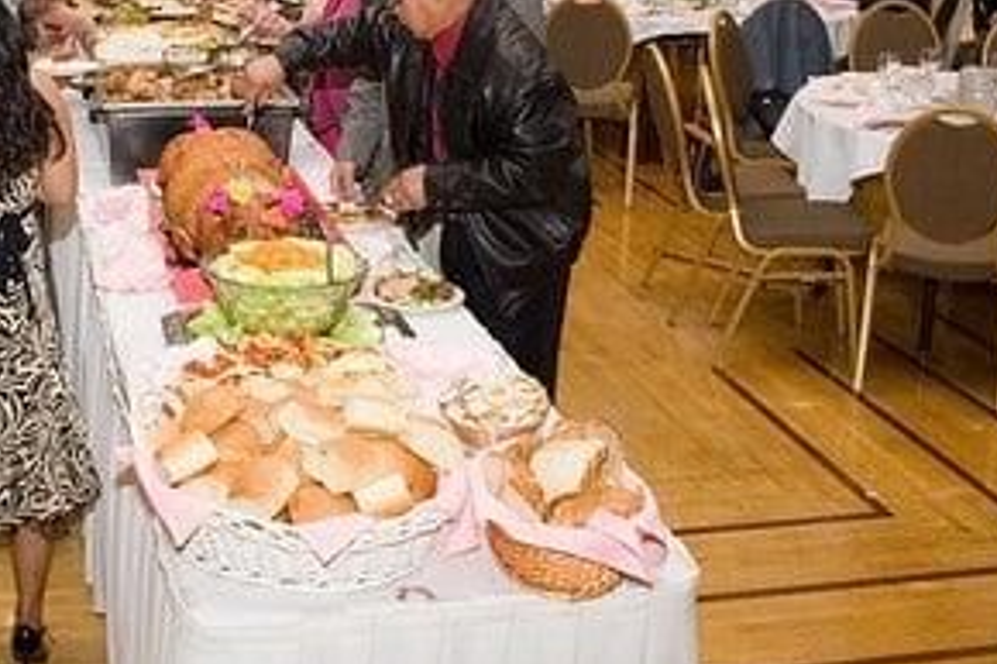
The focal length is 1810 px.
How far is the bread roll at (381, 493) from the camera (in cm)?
249.0
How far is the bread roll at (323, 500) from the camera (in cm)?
249.0
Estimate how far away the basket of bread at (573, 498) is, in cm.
255.3
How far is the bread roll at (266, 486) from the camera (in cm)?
250.6
